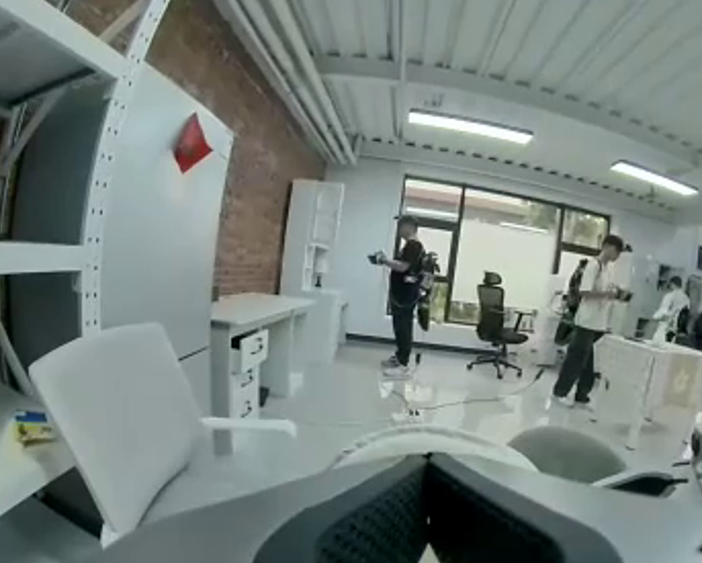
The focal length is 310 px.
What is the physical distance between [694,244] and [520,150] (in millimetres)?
3509

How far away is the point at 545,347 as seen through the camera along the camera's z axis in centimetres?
350.7

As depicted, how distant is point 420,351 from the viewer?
3873 mm

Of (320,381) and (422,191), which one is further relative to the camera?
(422,191)

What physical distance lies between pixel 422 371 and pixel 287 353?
152.2 cm

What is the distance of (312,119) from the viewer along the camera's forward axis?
2.940 metres

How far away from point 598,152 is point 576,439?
3734mm

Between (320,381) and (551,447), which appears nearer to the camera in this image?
(551,447)

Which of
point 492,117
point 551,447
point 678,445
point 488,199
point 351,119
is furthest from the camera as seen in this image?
point 488,199

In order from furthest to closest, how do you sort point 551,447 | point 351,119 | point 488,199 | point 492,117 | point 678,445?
point 488,199, point 351,119, point 492,117, point 678,445, point 551,447

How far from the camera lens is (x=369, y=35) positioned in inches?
81.36

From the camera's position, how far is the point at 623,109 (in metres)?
1.905

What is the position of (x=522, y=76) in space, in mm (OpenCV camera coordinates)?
(1302, -1726, 2051)

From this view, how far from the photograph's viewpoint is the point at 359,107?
3.211 meters

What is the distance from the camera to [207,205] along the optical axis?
107.4 centimetres

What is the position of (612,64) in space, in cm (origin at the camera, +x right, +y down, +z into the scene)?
(176.8, -166.6, 150.5)

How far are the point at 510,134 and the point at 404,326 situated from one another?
208.4 cm

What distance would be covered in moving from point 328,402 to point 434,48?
280.8cm

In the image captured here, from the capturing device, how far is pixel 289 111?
9.100 feet

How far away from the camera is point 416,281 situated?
288.2cm

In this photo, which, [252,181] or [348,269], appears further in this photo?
[348,269]

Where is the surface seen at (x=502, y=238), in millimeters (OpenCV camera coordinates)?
(2124, -655, 4053)

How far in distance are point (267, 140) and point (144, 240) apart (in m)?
2.001
